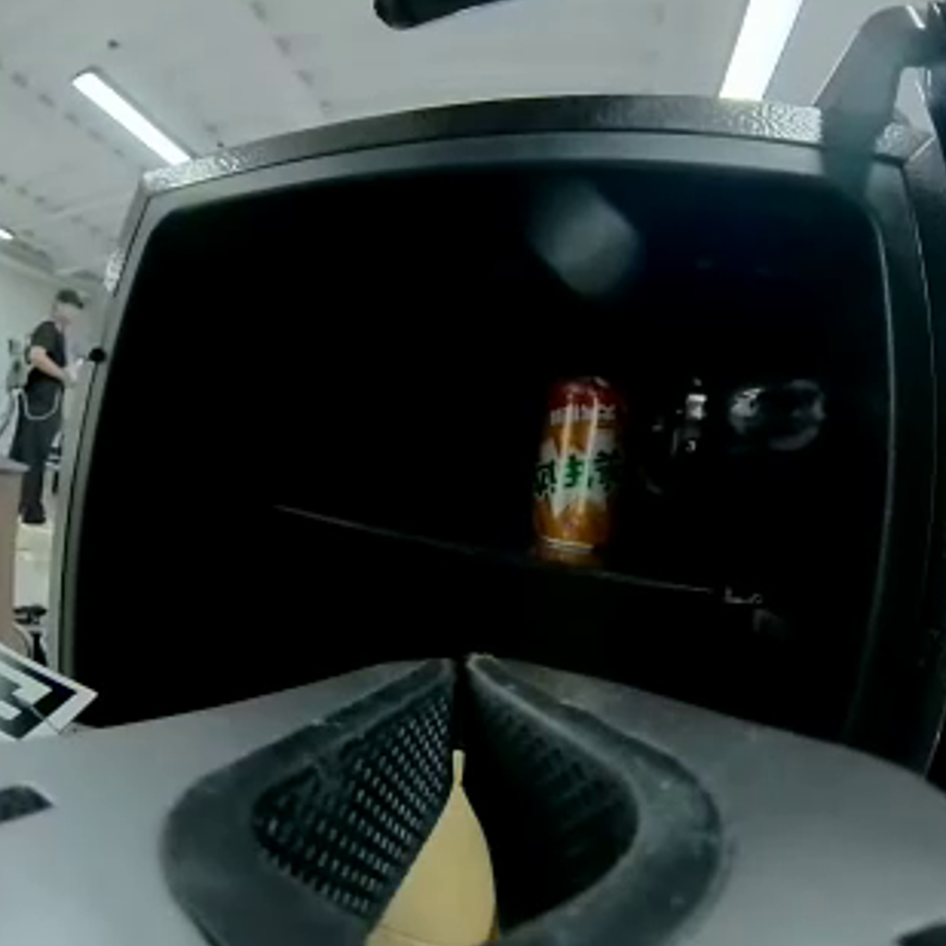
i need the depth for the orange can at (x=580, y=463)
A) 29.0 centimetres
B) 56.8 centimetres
A

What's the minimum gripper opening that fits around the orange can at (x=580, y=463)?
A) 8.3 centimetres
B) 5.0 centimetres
B

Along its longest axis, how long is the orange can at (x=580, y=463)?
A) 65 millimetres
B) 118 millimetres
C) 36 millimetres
B

